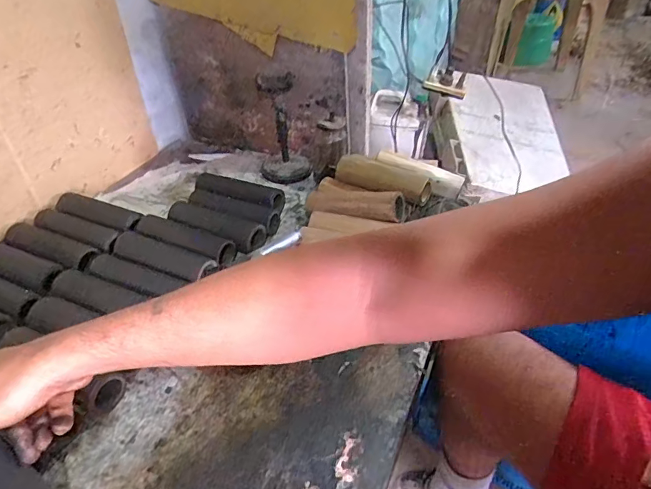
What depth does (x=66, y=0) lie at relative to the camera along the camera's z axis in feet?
2.571

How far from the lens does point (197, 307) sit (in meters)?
0.326

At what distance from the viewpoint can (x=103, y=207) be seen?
32.84 inches

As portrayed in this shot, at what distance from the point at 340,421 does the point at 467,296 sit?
313 mm

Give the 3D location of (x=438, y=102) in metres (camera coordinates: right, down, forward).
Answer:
(0.310, -0.389, 1.241)

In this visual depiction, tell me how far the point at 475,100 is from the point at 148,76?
874mm

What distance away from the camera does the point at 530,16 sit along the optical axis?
2.009 meters

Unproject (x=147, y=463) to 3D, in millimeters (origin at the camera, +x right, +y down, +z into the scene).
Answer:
(-199, 244, 505)

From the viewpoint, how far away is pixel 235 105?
1.024 metres

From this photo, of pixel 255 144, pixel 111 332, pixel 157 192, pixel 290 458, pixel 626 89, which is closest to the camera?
pixel 111 332

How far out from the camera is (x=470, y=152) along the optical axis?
1183mm

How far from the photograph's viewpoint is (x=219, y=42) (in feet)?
3.071

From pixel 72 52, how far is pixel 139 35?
0.571ft

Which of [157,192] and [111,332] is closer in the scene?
[111,332]

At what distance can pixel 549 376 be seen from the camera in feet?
1.763

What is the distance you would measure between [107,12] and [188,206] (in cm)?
42.2

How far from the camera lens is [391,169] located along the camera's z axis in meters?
0.814

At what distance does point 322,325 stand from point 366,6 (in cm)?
63.6

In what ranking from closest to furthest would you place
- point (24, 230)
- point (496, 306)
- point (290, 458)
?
1. point (496, 306)
2. point (290, 458)
3. point (24, 230)

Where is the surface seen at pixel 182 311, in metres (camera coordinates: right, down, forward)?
(-0.103, 0.048, 0.326)

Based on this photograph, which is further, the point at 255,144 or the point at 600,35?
the point at 600,35

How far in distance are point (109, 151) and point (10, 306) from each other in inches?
16.18

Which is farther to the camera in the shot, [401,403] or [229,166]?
[229,166]
